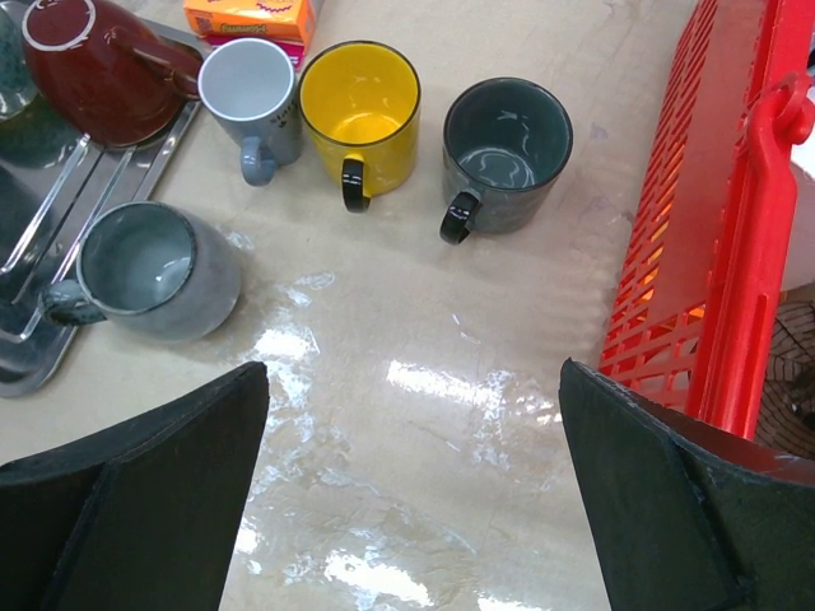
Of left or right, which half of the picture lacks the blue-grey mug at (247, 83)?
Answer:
Right
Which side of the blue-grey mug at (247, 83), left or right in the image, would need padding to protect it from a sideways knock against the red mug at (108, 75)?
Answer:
Left
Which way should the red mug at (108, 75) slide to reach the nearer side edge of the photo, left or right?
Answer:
Left
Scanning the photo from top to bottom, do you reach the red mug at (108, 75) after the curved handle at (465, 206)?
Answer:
No
